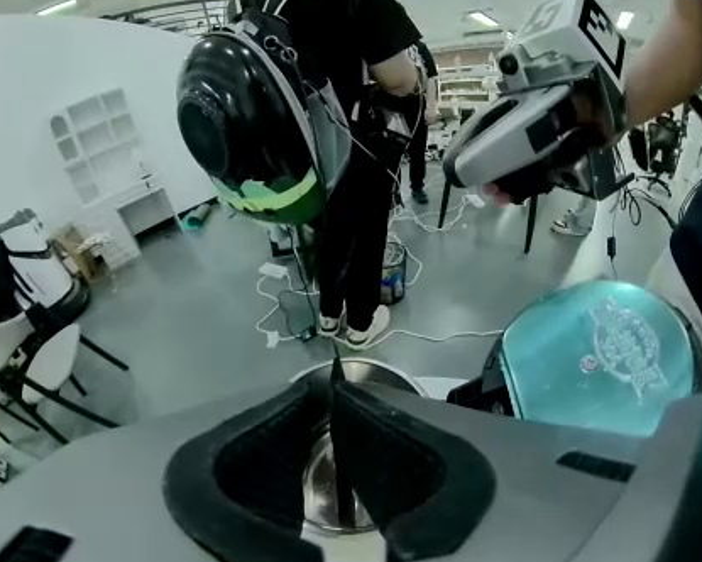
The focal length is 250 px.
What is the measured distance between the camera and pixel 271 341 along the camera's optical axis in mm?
1345

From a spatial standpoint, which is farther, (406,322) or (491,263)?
(491,263)

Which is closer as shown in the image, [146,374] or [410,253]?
[146,374]

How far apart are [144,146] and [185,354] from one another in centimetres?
279.7

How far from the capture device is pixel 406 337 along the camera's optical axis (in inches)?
49.44

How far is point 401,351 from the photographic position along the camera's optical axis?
3.936 ft

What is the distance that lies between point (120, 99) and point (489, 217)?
4.200 meters

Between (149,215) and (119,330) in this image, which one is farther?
(149,215)

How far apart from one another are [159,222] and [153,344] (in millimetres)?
2466

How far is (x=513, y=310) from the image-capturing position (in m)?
1.259

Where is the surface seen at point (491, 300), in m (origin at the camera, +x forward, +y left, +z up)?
(1.346, -0.771, -0.115)

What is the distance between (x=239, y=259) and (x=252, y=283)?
16.77 inches

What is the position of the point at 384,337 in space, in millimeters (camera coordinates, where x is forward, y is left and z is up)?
(1276, -170, -283)

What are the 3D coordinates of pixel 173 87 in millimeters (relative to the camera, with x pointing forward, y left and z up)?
(2262, 2222, 2463)

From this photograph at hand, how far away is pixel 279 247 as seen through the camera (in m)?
2.022

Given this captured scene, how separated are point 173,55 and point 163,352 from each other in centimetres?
363.8

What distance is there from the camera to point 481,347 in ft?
3.743

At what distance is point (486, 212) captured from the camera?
82.47 inches

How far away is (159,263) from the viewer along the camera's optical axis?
7.361 feet

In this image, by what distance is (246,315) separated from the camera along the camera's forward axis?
1520mm

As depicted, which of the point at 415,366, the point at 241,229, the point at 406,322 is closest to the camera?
the point at 415,366

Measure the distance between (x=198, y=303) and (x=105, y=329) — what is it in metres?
0.909

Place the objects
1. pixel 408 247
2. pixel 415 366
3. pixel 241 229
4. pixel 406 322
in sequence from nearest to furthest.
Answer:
pixel 415 366 → pixel 406 322 → pixel 408 247 → pixel 241 229
